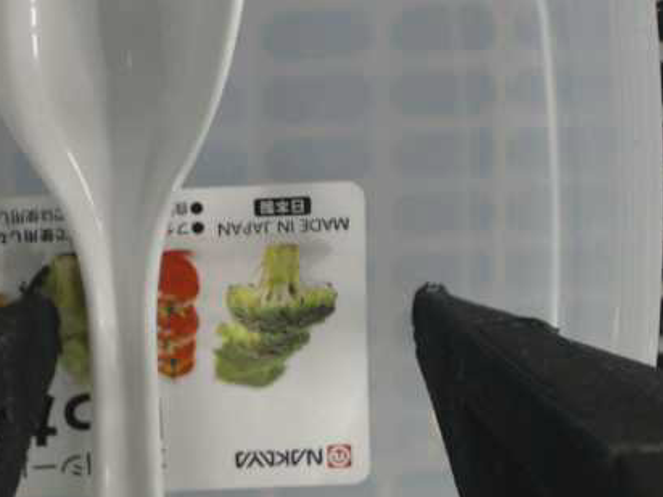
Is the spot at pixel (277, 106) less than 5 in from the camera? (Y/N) N.
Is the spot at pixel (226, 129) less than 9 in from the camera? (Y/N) Y.
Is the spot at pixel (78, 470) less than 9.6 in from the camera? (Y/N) Y.
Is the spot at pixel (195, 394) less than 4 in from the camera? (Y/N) N.
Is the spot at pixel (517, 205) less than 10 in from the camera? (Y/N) Y.
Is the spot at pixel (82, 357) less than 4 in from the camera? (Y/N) N.
